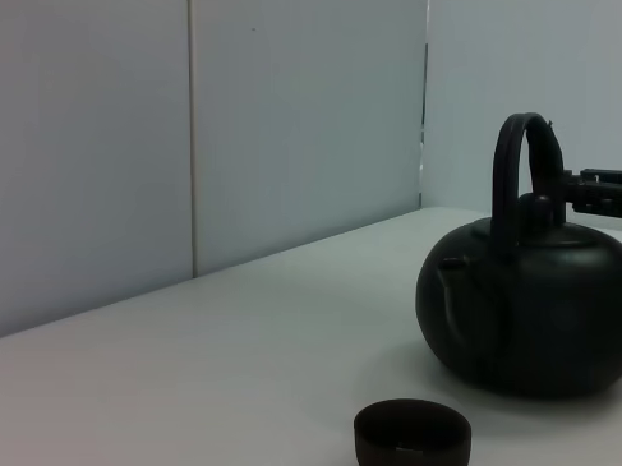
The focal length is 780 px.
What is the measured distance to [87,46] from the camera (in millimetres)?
544

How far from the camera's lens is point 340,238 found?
813mm

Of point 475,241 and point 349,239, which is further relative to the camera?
point 349,239

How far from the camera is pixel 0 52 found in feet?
1.624

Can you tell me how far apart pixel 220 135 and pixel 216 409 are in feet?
0.987

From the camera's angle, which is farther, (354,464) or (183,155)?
(183,155)

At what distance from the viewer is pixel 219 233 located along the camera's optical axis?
0.685 metres

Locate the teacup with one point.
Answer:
[414,450]

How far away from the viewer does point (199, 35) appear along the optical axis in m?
0.627

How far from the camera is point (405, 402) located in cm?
34.9

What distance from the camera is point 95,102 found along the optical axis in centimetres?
55.7

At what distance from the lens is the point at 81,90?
0.546 metres

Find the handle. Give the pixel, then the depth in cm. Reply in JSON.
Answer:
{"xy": [514, 155], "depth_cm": 41.7}

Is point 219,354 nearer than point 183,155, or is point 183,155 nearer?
point 219,354

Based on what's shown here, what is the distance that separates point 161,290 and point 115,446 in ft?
0.841

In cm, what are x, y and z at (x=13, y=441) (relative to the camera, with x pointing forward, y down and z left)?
(39.2, 10.2, 14.5)

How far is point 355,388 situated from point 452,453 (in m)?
0.138

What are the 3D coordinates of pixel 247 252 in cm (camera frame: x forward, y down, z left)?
(72.0, 1.8, 5.9)

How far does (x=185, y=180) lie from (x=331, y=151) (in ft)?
0.684

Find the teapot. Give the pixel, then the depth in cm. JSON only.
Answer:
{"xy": [533, 308], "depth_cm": 39.9}
